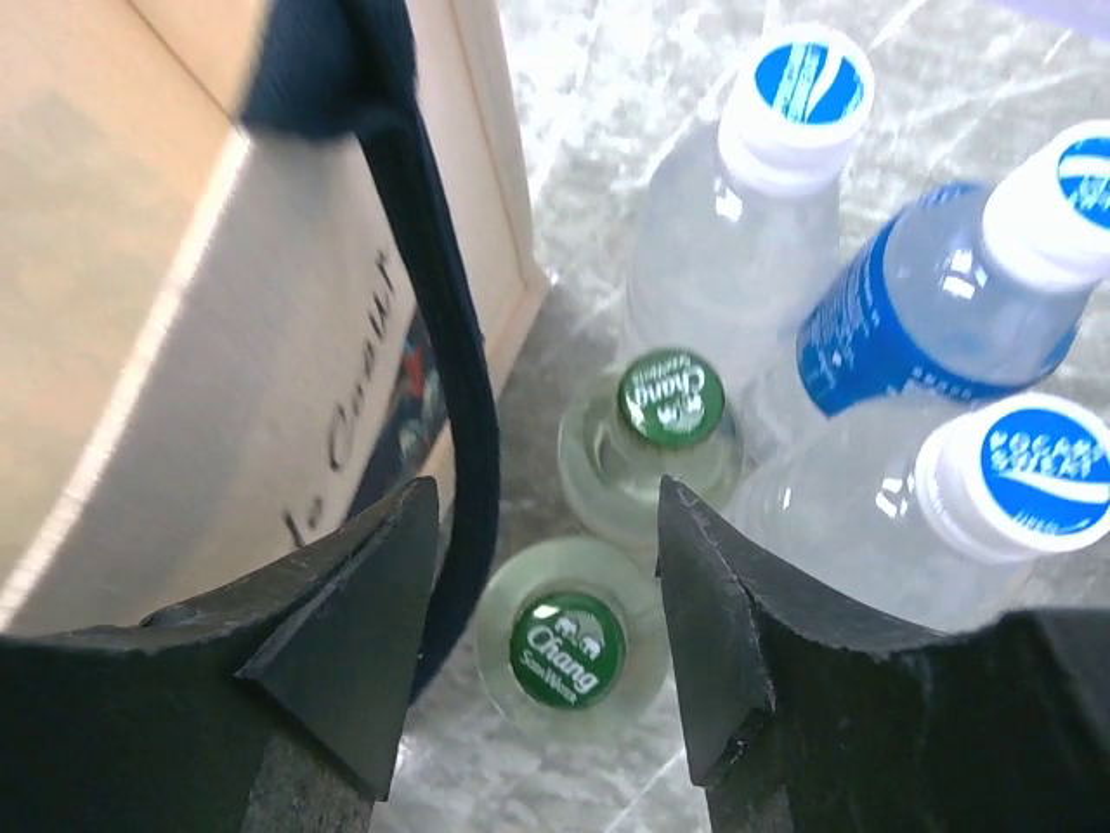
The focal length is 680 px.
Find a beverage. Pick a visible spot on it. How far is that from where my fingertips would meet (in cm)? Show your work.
Where the fingertips would meet: at (543, 497), depth ≈ 14.9 cm
Beverage: at (734, 261), depth ≈ 19.1 cm
Ahead = object depth - fingertip depth = 19.1 - 14.9 = 4.2 cm
Right of the fingertips ≈ 5.2 cm
Down from the fingertips ≈ -6.1 cm
Distance = √(ahead² + right² + down²) = √(4.2² + 5.2² + (-6.1)²) = 9.0 cm
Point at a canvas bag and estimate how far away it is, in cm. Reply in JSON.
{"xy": [214, 347], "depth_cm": 9.0}
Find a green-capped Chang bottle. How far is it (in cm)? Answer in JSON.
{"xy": [652, 420], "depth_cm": 17.0}
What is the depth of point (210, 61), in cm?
25.0
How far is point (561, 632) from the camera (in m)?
0.159
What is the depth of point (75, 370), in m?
0.280
